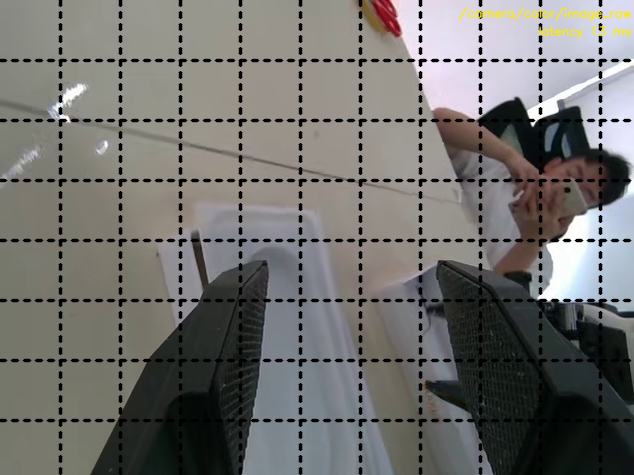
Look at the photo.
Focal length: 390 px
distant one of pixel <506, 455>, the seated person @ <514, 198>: The seated person @ <514, 198>.
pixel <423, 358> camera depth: 11.3 inches.
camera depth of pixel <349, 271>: 10.6 inches.
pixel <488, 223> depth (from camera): 39.7 inches.
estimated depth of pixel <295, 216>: 8.9 inches.
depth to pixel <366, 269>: 11.5 inches.
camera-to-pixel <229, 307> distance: 2.9 inches.
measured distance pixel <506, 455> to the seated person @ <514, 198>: 38.1 inches.
